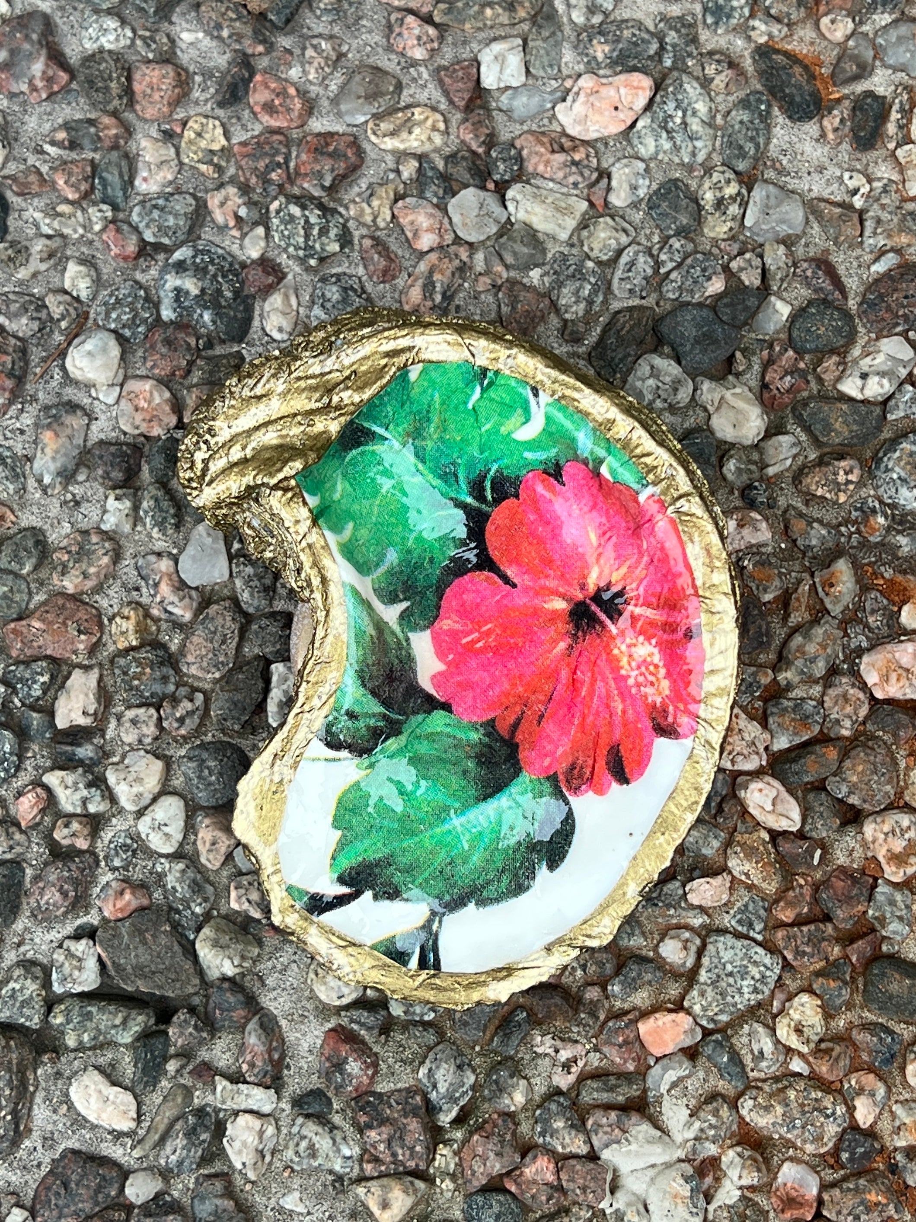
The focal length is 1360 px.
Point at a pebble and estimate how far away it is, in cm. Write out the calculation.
Location: (796, 1112)
Endpoints: (739, 1098), (845, 1126)
Apparent size = sqrt((845 - 739)^2 + (1126 - 1098)^2) = 110 px
True size: about 1.2 cm
Distance from the camera = focal length * true size / apparent size = 1360 * 1.2 / 110 = 14.8 cm
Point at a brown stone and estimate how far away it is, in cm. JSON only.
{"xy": [558, 158], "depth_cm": 15.3}
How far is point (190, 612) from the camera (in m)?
0.151
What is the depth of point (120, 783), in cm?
15.0
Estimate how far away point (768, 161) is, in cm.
15.3
